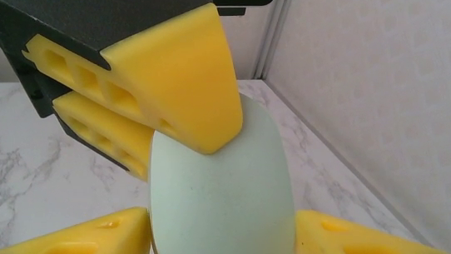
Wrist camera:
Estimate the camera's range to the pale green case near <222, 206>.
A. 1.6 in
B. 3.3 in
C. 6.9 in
B.
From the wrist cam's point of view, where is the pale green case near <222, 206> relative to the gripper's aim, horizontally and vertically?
right 0.0 in, up 0.4 in
